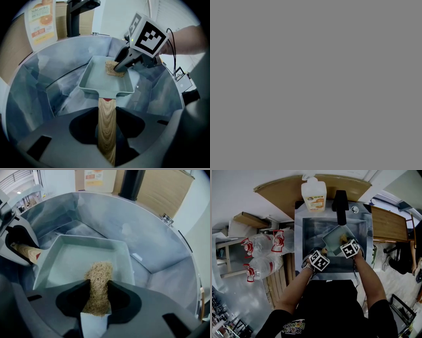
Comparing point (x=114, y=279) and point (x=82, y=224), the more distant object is point (x=82, y=224).
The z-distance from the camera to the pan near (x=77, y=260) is 14.6 cm.
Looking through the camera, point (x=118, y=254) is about 17.0 cm away.
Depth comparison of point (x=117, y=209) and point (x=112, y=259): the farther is point (x=112, y=259).
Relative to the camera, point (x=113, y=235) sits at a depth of 18.1 cm.
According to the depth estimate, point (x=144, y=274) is 16.2 cm from the camera.
